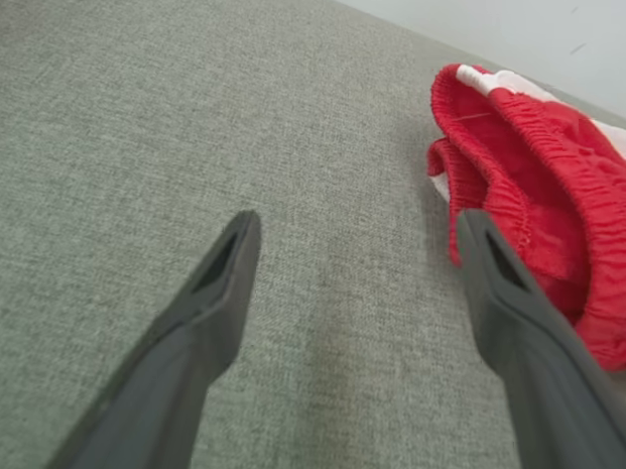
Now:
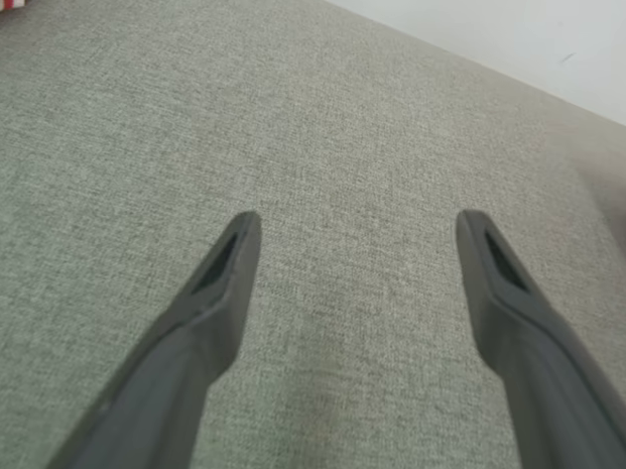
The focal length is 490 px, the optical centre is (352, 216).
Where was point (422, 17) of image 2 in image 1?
[423, 9]
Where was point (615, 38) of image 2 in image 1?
out of view
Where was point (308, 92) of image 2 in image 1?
[301, 109]
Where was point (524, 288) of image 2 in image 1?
on the gripper
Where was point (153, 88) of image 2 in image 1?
[114, 114]
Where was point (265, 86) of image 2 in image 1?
[250, 104]
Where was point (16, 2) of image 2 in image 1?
out of view
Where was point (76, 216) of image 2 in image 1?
[8, 294]
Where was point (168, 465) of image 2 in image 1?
on the gripper
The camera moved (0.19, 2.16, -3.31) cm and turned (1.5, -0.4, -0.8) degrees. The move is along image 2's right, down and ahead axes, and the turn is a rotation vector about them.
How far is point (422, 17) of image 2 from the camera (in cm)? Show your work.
Same point in image 1: (423, 9)
Lens distortion: small
Without the rotation = (423, 9) rotated by (-1.5, 0.4, 0.8) degrees = (428, 25)
Shift in y = 25 - 17 = 8 px, too small to triangulate
Depth by eye ≈ 55.8 cm
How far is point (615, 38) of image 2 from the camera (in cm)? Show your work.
Same point in image 1: out of view, so can't triangulate
Depth by eye ≈ 56.8 cm
